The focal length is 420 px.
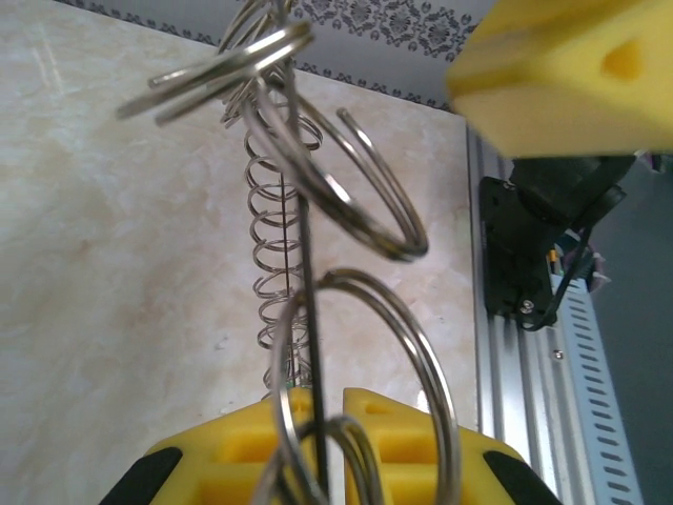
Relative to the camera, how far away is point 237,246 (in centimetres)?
39.1

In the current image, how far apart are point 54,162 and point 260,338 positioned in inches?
11.11

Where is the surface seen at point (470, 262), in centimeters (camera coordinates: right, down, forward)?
(14.9, 0.7, 43.5)

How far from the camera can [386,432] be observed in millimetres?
71

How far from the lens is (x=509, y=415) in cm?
34.0

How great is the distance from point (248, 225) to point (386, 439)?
35.5 centimetres

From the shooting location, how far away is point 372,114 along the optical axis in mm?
569

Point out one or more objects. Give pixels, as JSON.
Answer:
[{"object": "thin wire coil spring", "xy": [276, 242]}]

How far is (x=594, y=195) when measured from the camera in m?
0.338

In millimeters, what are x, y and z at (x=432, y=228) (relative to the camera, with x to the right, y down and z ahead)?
(113, -30, 454)

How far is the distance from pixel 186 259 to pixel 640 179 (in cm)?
63.6

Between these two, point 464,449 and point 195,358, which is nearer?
point 464,449

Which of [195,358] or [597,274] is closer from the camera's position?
[195,358]

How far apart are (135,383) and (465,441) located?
292 mm

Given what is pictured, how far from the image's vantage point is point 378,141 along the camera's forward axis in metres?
0.534

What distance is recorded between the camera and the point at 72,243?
0.360 meters

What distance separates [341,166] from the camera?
48.9 centimetres

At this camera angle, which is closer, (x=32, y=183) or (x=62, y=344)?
(x=62, y=344)
